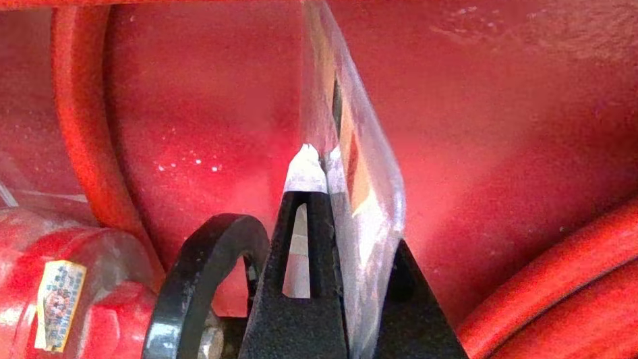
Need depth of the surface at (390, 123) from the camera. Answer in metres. 0.197 m
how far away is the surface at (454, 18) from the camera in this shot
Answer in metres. 0.169 m
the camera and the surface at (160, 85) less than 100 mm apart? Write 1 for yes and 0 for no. 0
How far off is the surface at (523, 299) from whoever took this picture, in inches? 7.8 in
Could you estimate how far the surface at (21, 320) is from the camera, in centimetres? 16.0 cm
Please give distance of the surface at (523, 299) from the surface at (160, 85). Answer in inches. 7.9 in
